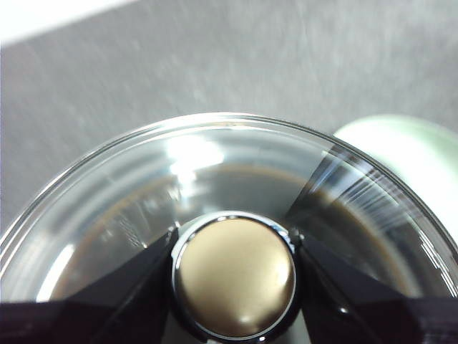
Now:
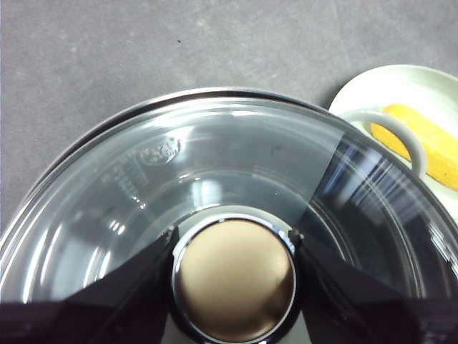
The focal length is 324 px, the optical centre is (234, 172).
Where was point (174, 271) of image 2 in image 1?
moved
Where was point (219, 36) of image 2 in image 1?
[213, 103]
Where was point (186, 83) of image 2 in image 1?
hidden
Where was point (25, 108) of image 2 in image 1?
[32, 173]
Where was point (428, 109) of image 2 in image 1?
[412, 156]
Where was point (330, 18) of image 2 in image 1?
[312, 84]
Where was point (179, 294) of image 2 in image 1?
moved
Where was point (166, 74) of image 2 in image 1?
hidden
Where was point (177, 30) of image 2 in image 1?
[176, 100]
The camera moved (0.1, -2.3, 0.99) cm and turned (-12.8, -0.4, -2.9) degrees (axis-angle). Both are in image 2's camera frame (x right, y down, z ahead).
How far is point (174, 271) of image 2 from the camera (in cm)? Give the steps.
Match in image 1: it moved, so can't triangulate
Estimated depth: about 10.2 cm
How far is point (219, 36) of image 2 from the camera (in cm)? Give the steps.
Match in image 1: (213, 103)
Lens distortion: small
Without the rotation = (213, 103) rotated by (12.8, 0.4, 2.9) degrees = (219, 21)
Disparity in y = 21 - 36 = -15 px
Pixels from centre = 21 - 172 = -151 px
Depth = (focal length * move down - pixels from centre * move ahead) / disparity = (324 * (-2.3) - (-151) * 0.99) / (-15) = (-745.2 - (-149.49)) / (-15) = -595.71 / (-15) = 39.7 cm
